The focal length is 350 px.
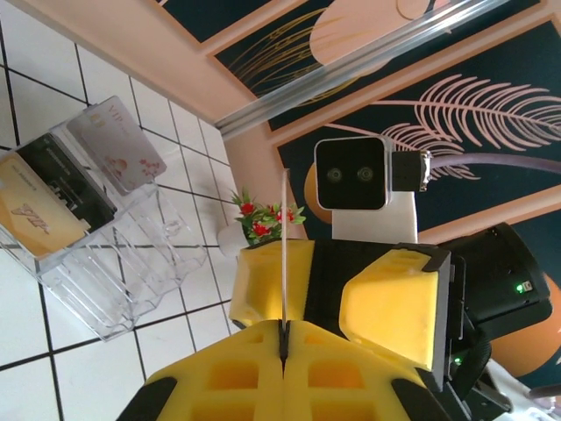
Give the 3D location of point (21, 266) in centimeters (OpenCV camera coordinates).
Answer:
(-23.1, 4.8, 30.8)

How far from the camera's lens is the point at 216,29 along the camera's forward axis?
0.592m

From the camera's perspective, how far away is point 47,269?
32.7 cm

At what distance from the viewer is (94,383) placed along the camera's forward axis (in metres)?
0.330

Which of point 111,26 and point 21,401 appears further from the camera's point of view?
point 111,26

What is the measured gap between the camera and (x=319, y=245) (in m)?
0.196

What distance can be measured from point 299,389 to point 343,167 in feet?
0.494

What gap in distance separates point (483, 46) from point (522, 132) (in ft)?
0.657

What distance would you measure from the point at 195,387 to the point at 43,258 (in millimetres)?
330

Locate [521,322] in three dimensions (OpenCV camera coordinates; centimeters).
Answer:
(16.7, 7.5, 23.5)

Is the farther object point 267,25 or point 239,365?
point 267,25

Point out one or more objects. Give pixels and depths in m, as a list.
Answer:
- pale grey card (118, 144): 0.338 m
- gold card (34, 219): 0.303 m
- dark card (57, 180): 0.302 m

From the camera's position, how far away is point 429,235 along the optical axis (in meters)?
0.714

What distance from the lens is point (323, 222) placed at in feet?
2.613

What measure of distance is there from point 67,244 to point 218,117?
61.7cm

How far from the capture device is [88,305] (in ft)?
1.157

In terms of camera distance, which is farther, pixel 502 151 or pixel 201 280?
pixel 502 151

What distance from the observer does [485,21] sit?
71.9cm
